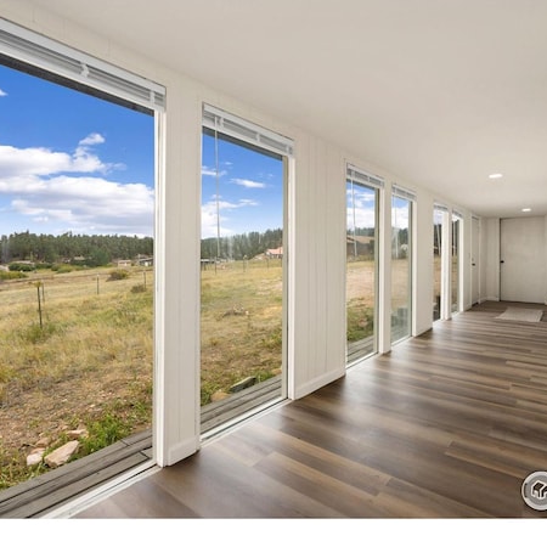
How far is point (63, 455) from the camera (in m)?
2.152
